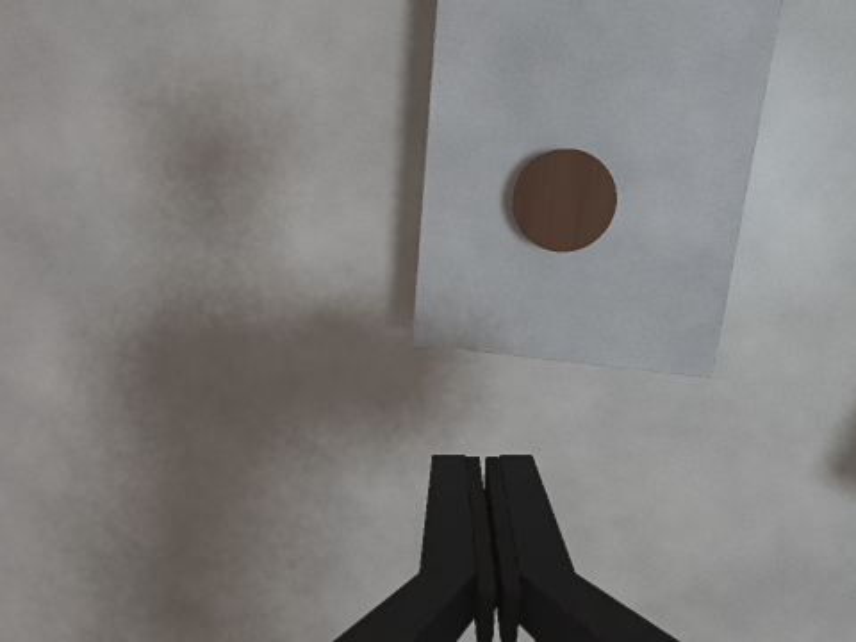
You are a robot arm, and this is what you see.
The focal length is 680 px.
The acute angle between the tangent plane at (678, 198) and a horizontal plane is 0 degrees.
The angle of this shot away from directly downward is 15 degrees.
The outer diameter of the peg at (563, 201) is 1.2 in.
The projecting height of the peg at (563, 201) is 0.4 in.
